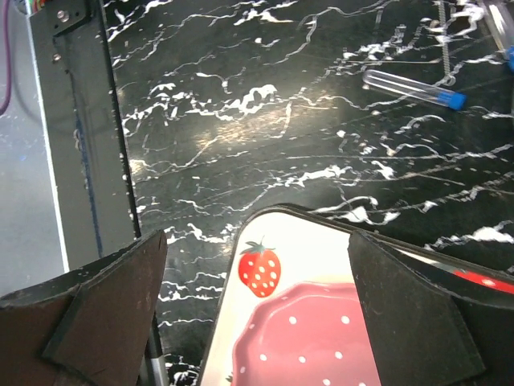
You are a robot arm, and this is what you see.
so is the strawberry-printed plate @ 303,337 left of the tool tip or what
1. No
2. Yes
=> 1. No
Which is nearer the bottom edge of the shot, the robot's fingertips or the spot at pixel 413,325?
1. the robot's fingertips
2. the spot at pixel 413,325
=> 2. the spot at pixel 413,325
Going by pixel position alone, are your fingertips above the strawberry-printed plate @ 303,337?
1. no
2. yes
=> 2. yes
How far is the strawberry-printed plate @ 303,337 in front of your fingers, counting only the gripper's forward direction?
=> 0.009m.
